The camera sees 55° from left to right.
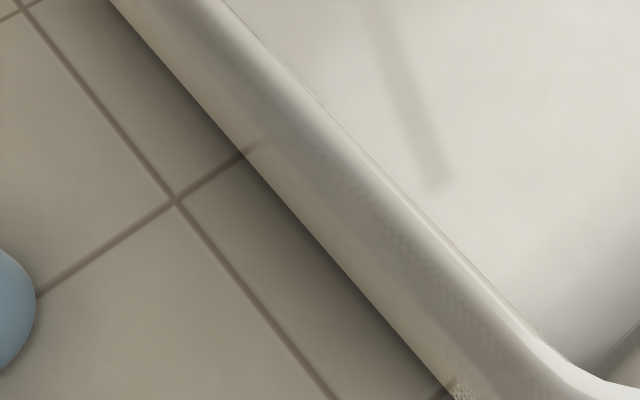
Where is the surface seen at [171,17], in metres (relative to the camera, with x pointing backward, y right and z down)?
(-0.261, -0.064, -0.078)

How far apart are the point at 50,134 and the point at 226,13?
0.14m

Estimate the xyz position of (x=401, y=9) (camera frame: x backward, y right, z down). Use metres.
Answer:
(-0.343, 0.046, -0.107)

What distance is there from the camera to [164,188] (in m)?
0.30

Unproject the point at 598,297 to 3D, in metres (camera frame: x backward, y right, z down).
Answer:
(-0.280, 0.128, 0.045)

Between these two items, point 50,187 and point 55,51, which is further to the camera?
point 55,51

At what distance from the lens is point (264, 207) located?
0.985ft

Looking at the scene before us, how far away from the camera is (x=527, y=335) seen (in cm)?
17.9

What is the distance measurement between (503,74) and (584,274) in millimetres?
114

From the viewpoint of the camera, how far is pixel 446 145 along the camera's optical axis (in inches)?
12.17

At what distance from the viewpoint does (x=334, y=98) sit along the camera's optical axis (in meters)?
0.32

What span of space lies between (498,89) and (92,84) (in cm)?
21.6

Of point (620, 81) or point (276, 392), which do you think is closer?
point (276, 392)

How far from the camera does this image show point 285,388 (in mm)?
266

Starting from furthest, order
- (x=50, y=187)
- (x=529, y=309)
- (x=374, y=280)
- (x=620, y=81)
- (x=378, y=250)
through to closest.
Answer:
1. (x=620, y=81)
2. (x=50, y=187)
3. (x=529, y=309)
4. (x=374, y=280)
5. (x=378, y=250)

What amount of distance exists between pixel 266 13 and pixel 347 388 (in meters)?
0.20

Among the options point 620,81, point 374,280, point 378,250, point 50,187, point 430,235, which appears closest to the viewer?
point 430,235

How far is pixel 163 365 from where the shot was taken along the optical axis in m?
0.27

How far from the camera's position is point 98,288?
11.05 inches

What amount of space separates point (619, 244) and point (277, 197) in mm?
166

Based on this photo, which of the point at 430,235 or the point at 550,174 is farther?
the point at 550,174

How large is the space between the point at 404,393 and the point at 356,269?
0.06 m

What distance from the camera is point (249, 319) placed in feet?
0.91
